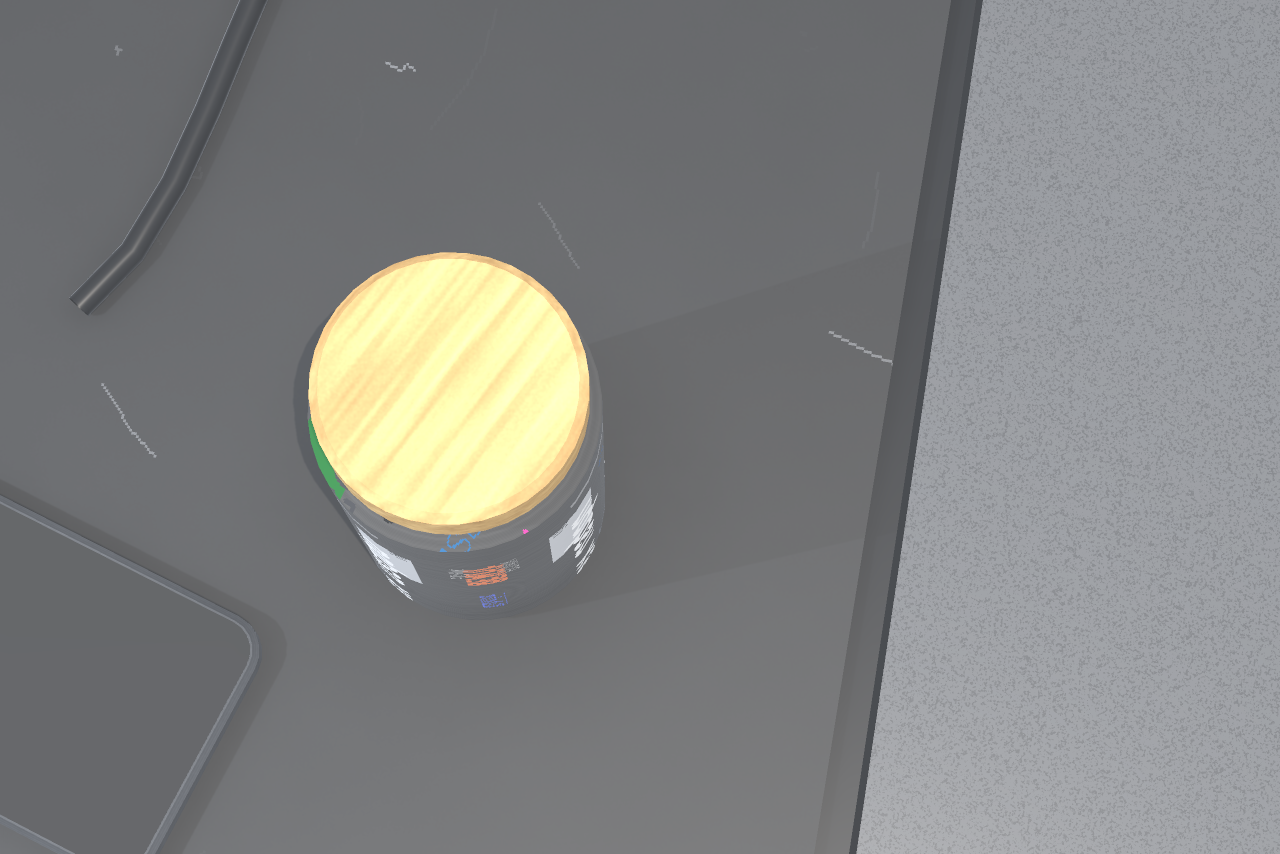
(1) Distance from camera to the surface at (987, 332): does it exceed 80 centimeters?
Solution: yes
(2) please estimate depth for the jar at pixel (462, 433)
Solution: around 48.2 centimeters
(3) Can you measure the surface at (691, 631) to the surface at (483, 713)?
Solution: around 5.6 centimeters
(4) What's the z-distance of the surface at (109, 445) from the camera?
Solution: around 60.9 centimeters
(5) 82 centimeters: is the surface at (218, 490) farther than that from the camera?
Solution: no
